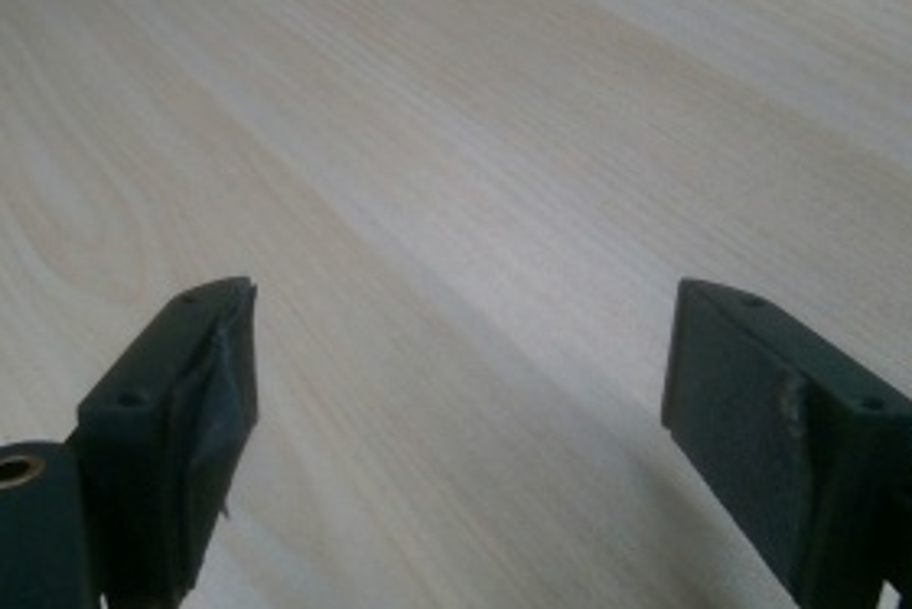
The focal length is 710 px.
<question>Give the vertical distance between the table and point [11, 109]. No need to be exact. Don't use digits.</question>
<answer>Zero centimetres.</answer>
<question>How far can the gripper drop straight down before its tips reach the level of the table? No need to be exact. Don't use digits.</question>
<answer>Three centimetres.</answer>
